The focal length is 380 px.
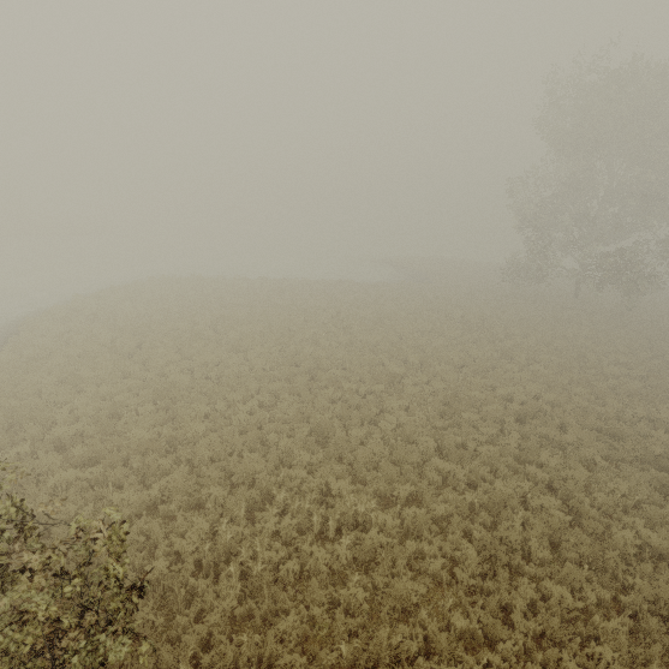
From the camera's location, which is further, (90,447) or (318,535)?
(90,447)

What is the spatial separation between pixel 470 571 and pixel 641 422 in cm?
1082

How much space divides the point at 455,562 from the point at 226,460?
663cm

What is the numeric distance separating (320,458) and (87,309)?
18062 mm

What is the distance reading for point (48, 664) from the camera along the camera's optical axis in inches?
196

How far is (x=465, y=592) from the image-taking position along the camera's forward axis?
8104mm

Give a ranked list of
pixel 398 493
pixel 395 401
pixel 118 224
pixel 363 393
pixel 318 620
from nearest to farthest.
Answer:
pixel 318 620
pixel 398 493
pixel 395 401
pixel 363 393
pixel 118 224

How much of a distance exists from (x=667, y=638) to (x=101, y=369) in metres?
18.6

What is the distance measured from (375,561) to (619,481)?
324 inches

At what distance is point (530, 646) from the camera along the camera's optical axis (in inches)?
275

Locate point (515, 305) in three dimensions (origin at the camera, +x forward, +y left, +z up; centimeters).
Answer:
(3025, -1439, 228)

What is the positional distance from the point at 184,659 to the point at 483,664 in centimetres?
510

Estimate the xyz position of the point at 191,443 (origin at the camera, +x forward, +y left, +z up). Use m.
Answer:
(11.79, 4.35, -3.33)

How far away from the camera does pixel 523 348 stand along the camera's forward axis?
2122 cm

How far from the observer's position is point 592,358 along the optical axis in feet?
68.2

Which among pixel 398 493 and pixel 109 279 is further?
pixel 109 279

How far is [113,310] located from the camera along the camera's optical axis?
75.1ft

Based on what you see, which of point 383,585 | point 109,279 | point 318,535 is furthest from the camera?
point 109,279

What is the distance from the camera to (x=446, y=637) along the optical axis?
688 centimetres

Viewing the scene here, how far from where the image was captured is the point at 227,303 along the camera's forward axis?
85.0ft

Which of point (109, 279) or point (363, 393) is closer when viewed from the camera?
point (363, 393)

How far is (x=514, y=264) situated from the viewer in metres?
32.1
